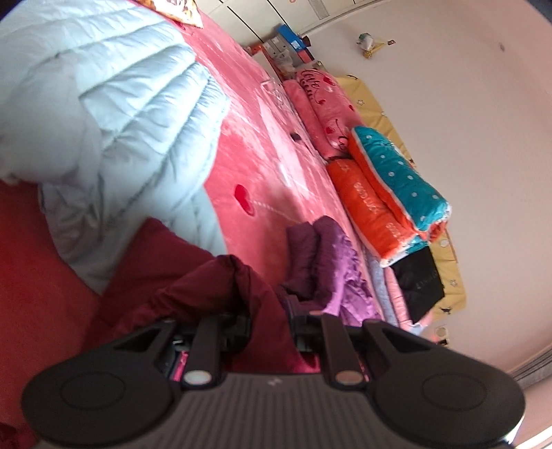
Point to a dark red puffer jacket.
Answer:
(207,287)

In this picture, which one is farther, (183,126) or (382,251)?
(382,251)

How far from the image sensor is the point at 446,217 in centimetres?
108.6

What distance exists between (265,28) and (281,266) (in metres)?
2.319

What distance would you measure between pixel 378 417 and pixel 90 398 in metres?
0.070

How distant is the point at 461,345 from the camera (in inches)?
53.65

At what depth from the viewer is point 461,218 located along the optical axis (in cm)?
140.1

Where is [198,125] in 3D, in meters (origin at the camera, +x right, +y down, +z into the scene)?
(-0.074, -0.118, 0.230)

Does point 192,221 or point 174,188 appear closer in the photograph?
point 174,188

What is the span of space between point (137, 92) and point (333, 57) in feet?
7.613

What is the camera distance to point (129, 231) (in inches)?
6.06

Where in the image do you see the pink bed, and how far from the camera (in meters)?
[276,166], 0.604 meters

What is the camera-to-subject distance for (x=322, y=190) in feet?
3.128

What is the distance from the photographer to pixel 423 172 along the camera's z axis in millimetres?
1525

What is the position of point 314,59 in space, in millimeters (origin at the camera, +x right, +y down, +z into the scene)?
(365, -1643, 1842)

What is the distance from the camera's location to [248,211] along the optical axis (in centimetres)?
39.3

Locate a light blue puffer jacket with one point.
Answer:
(104, 121)

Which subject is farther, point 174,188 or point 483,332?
point 483,332

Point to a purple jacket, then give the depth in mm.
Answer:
(331, 263), 388 mm

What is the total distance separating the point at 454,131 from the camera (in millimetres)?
1387

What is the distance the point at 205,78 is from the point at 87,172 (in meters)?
0.251
